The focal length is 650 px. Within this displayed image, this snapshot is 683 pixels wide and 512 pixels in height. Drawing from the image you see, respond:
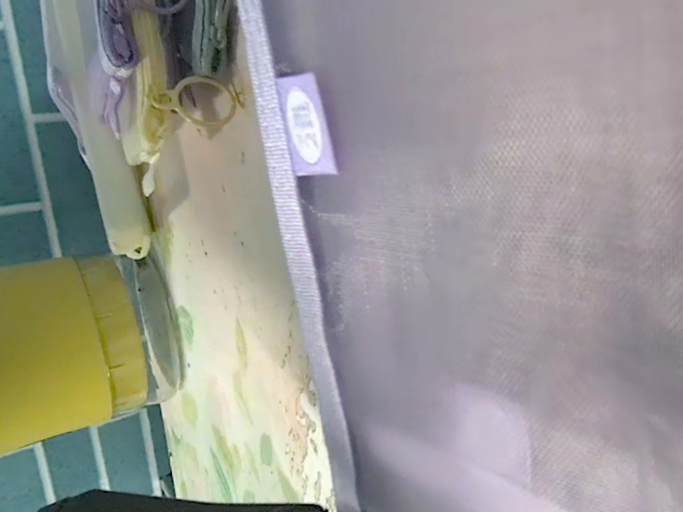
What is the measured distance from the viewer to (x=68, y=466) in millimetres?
639

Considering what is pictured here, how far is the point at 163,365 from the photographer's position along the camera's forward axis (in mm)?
492

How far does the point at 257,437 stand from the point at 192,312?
0.335ft

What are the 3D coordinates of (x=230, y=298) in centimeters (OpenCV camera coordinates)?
(-5.3, 2.1, 36.3)

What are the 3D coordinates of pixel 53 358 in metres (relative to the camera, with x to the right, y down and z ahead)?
(-0.171, 0.061, 0.458)

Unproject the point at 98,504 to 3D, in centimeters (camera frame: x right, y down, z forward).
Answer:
(-6.1, 6.2, 19.1)

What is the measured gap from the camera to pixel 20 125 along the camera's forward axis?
0.560 metres

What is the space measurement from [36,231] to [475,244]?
527 millimetres

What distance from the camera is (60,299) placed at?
472 millimetres

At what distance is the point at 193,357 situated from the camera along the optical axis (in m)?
0.461

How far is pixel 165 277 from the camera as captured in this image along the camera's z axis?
1.581 ft

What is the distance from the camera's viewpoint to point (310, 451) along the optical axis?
0.303 metres

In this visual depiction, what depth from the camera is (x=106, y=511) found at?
189mm

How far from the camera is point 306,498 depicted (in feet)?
1.056
